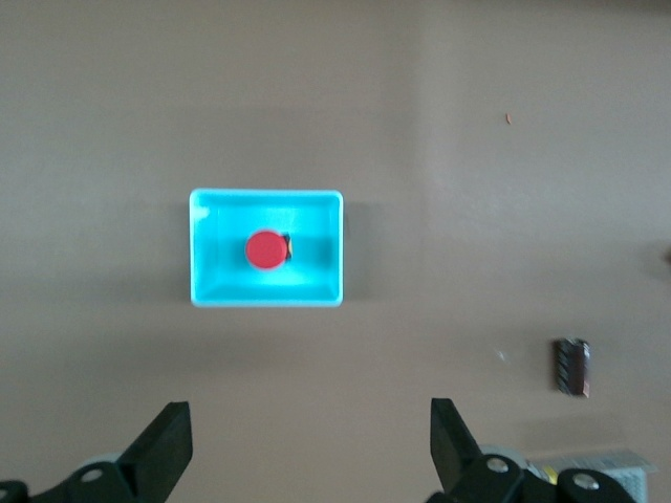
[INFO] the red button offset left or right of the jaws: Left: 0.057 m.
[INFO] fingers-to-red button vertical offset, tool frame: Up: 0.048 m.
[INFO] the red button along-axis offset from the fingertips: 0.217 m.
